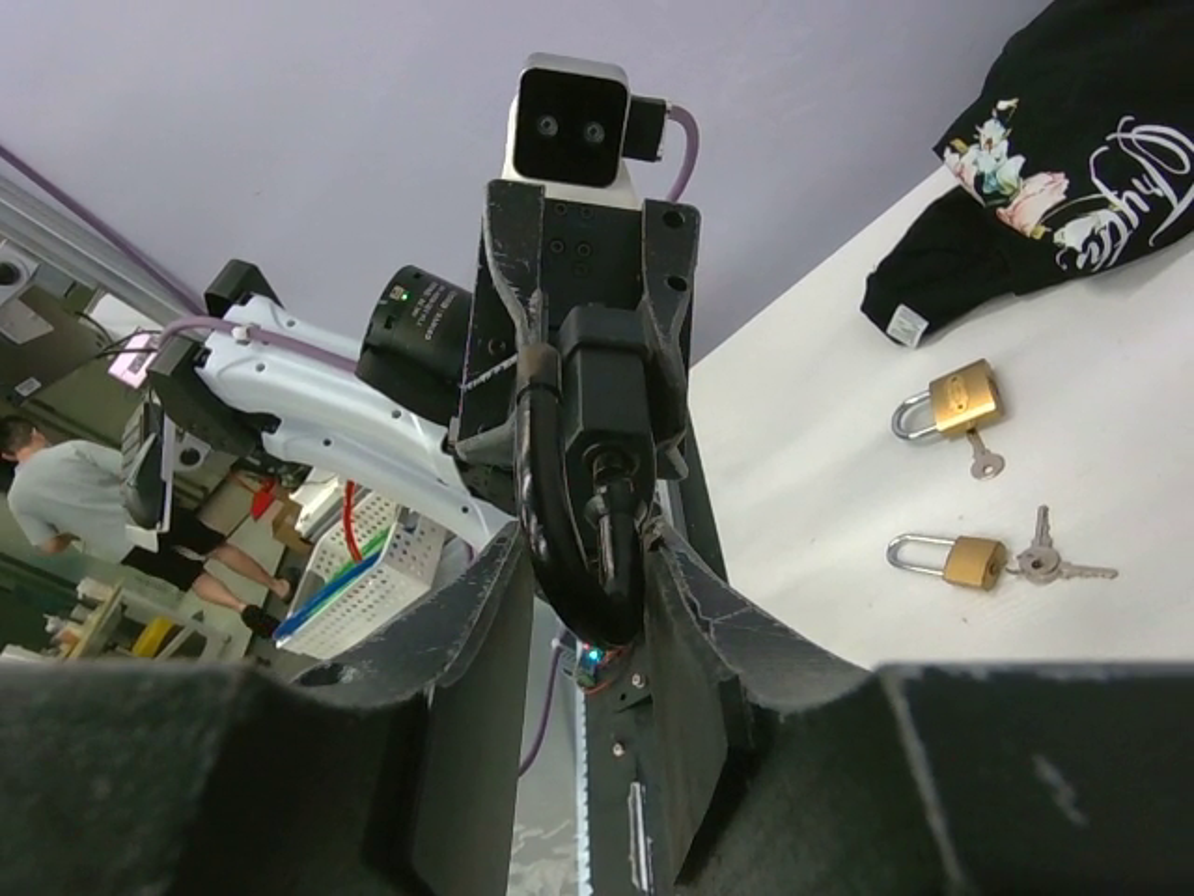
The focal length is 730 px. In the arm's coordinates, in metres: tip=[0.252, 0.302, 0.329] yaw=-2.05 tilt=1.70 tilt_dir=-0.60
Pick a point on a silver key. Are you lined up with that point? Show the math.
Silver key: at (989, 465)
Going straight down, the gripper lands at: (587, 532)
Gap right in the image ≈ 0.046 m
Gap up in the image ≈ 0.238 m
Image right, in the arm's axes = (cos(yaw), sin(yaw)) = (cos(-2.05), sin(-2.05)) = (-0.461, -0.887)
Image up, in the arm's axes = (-sin(yaw), cos(yaw)) = (0.887, -0.461)
Move = gap right · image right + gap up · image up = 0.046 · (-0.461, -0.887) + 0.238 · (0.887, -0.461) = (0.190, -0.151) m
Target = tip + move = (0.252, 0.302) + (0.190, -0.151) = (0.442, 0.151) m
Distance to move = √(0.190² + (-0.151)²) = 0.243 m
Lined up (within 0.02 m)? 0.243 ≥ 0.02, so no
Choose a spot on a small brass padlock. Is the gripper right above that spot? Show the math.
Small brass padlock: at (976, 560)
Going straight down, the gripper lands at: (587, 532)
Gap right in the image ≈ 0.015 m
Gap up in the image ≈ 0.170 m (measured parallel to the ground, though from here the point appears below the landing spot)
Image right, in the arm's axes = (cos(yaw), sin(yaw)) = (cos(-2.05), sin(-2.05)) = (-0.461, -0.887)
Image up, in the arm's axes = (-sin(yaw), cos(yaw)) = (0.887, -0.461)
Move = gap right · image right + gap up · image up = 0.015 · (-0.461, -0.887) + 0.170 · (0.887, -0.461) = (0.144, -0.092) m
Target = tip + move = (0.252, 0.302) + (0.144, -0.092) = (0.396, 0.210) m
Distance to move = √(0.144² + (-0.092)²) = 0.171 m
Lined up (within 0.02 m)? 0.171 ≥ 0.02, so no
